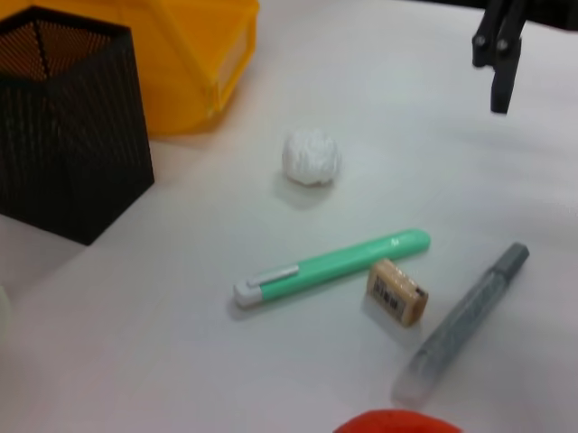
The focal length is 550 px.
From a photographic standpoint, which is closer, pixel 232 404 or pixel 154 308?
pixel 232 404

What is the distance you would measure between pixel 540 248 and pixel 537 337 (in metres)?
0.073

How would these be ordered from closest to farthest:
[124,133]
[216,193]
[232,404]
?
[232,404]
[124,133]
[216,193]

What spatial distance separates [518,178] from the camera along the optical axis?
401 millimetres

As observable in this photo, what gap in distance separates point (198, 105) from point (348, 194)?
122 millimetres

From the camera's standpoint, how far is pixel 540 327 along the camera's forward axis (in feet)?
0.990

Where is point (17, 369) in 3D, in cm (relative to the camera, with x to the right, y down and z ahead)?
(-12.8, 7.3, 26.8)

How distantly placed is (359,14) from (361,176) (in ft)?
0.958

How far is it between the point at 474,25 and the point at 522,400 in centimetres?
45.9

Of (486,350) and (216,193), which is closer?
(486,350)

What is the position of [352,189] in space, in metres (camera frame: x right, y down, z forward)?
(0.049, -0.020, 0.382)

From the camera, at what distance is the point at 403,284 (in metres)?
0.289

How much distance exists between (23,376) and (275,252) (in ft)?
0.487

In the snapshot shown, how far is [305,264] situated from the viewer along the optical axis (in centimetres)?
31.1

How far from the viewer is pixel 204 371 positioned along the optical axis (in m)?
0.272

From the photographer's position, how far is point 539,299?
12.45 inches

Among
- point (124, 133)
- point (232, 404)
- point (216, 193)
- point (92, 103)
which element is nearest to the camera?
point (232, 404)

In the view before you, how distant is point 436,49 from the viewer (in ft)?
1.819

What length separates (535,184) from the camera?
0.397 m

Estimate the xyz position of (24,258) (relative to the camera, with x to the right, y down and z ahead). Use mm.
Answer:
(-149, 23, 321)

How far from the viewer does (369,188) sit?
0.385 meters

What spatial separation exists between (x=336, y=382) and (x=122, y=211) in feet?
0.572

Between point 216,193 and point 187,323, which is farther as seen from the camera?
point 216,193
